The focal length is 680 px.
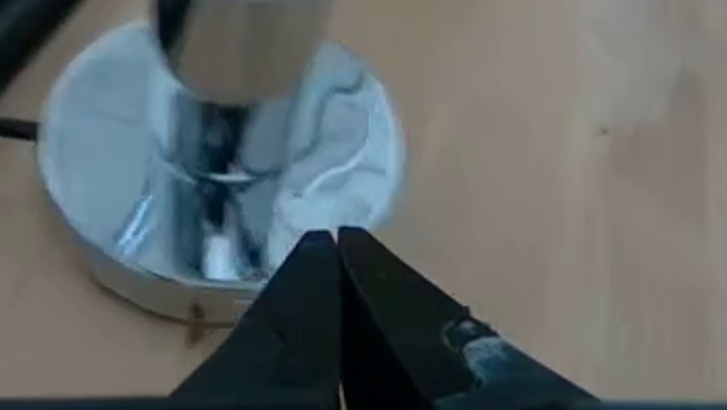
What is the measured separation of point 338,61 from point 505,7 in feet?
0.272

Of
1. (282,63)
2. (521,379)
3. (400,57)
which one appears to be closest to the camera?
(521,379)

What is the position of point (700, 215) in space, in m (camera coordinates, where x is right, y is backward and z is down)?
(0.100, -0.218, 0.002)

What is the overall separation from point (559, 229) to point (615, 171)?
3.2 cm

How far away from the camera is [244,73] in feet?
0.464

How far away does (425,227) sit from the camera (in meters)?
0.199

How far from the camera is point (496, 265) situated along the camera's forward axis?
0.196 m

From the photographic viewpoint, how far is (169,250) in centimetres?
16.2

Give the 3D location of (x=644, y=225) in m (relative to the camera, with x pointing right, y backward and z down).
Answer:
(0.082, -0.212, 0.005)

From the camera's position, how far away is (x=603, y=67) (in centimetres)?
24.6

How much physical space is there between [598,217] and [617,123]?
40 millimetres

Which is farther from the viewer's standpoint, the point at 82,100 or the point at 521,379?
the point at 82,100

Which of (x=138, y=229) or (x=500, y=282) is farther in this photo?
(x=500, y=282)

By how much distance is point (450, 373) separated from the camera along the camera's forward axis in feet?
0.213

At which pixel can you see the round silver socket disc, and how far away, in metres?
(103,159), 0.174 metres

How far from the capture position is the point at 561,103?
23.4cm

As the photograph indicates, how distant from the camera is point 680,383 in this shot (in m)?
0.187
